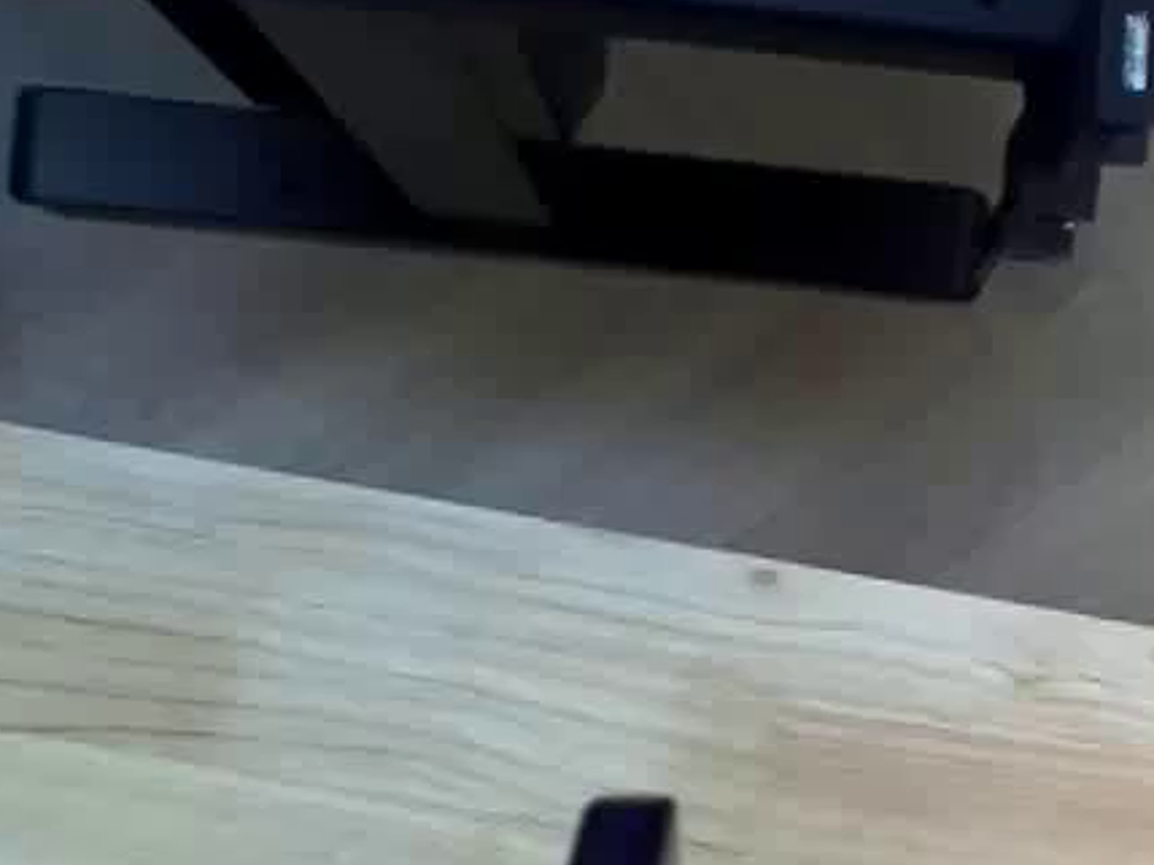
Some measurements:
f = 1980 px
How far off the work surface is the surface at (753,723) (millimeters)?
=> 0 millimetres
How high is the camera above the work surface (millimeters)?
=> 585 millimetres
